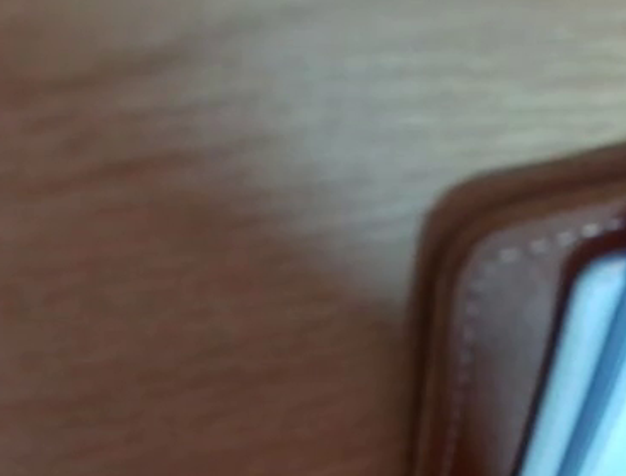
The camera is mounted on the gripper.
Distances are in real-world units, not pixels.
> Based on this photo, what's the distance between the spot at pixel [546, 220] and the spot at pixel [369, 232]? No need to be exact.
16 mm
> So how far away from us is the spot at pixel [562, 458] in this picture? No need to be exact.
76 mm
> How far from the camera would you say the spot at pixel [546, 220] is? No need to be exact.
59 mm
